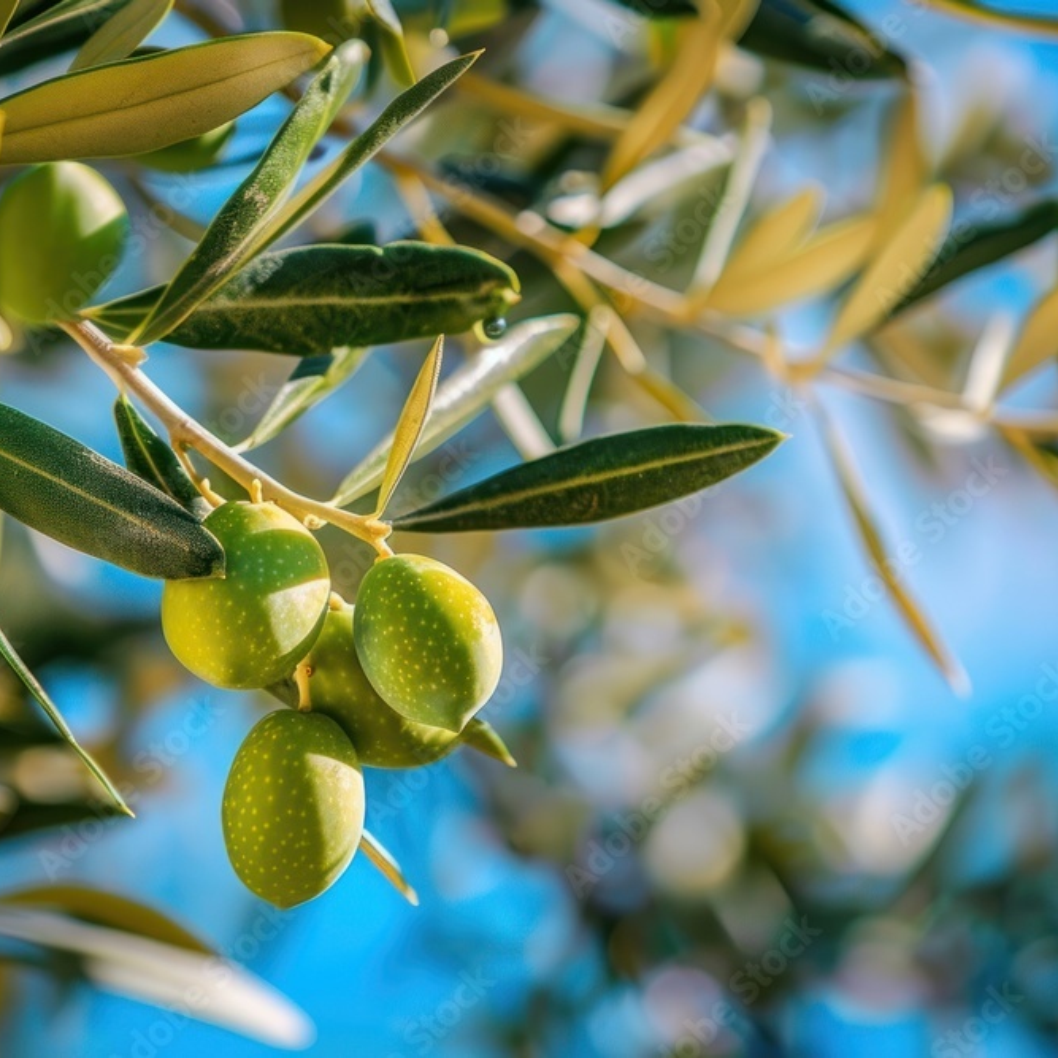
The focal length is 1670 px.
**Ignore everything else; how wide is the olive cluster located at (340, 678)?
(A) 4 centimetres (B) 9 centimetres**
(A)

**Does the olive with white speckles located at (292, 806) measure less than 3 centimetres from side to side?
(A) No (B) Yes**
(B)

**Camera-to-olive cluster located at (340, 678) range?
(A) 36 centimetres (B) 20 centimetres (C) 66 centimetres**
(B)

**how long is the olive with white speckles located at (292, 806)**
2 centimetres

